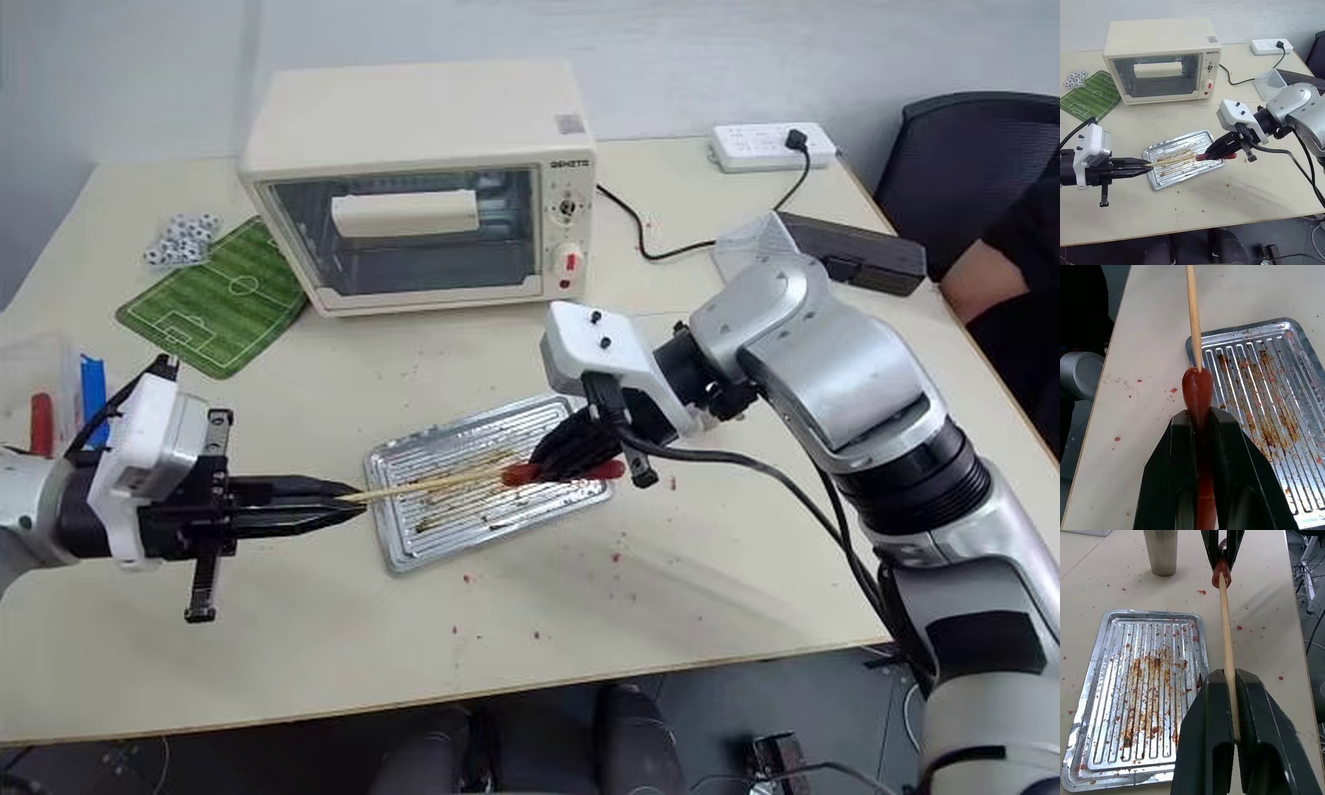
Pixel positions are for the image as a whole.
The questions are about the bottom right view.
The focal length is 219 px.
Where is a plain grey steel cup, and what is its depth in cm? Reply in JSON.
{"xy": [1161, 553], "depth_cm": 36.8}
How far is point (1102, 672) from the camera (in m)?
0.257
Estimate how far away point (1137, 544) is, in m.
0.482
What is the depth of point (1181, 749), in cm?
6.1
